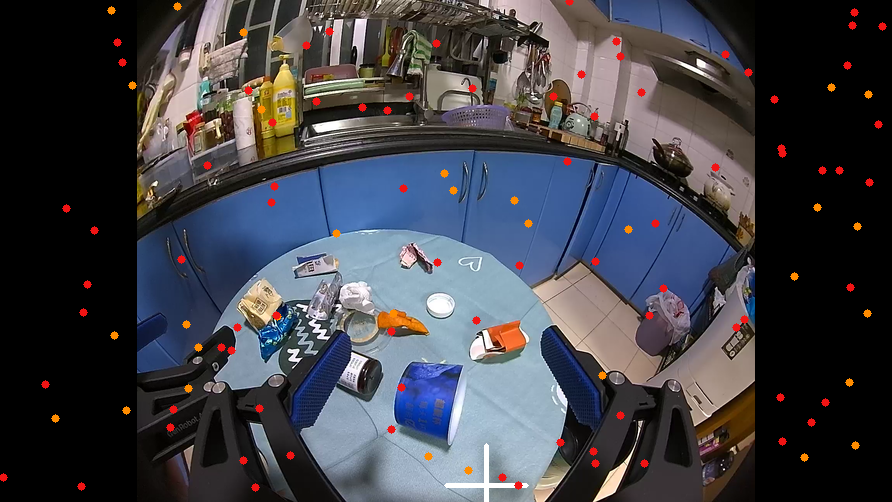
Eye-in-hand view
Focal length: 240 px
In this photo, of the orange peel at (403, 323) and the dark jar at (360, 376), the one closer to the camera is the dark jar.
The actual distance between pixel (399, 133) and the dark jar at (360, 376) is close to 20 in.
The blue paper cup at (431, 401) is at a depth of 7 in.
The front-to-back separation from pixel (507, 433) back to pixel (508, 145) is 15 in.
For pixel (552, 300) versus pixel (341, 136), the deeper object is pixel (552, 300).
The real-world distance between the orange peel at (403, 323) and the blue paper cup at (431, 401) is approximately 5 in.
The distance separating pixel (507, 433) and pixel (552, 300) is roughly 45 in.
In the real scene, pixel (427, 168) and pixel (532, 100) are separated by 40 in, point to point.
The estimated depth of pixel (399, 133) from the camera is 19 in.
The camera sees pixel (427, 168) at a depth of 20 in.
